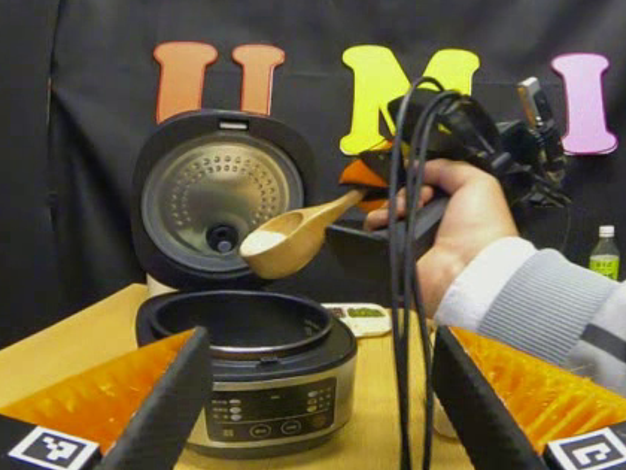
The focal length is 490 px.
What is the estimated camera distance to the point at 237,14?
0.960m

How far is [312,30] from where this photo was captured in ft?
3.172

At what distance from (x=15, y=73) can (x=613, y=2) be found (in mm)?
1467

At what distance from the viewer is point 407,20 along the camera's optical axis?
95.1 centimetres

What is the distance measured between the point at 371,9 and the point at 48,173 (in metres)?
0.884

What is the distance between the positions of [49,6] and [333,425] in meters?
1.124

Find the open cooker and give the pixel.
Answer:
(261, 349)

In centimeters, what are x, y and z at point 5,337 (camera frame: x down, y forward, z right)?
(31.5, 91.6, -69.9)

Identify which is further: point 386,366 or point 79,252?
point 79,252

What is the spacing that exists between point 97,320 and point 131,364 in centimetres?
72.5

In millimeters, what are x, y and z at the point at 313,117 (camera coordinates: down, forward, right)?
(-287, 1000, 1)

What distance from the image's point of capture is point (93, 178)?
1.023 m

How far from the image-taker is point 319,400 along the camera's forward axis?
16.00 inches

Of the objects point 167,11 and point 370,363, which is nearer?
point 370,363

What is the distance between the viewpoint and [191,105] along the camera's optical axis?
988mm

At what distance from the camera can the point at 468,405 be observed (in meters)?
0.121

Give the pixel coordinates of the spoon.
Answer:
(289, 240)

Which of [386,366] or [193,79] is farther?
[193,79]

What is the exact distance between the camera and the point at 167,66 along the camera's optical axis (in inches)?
38.28
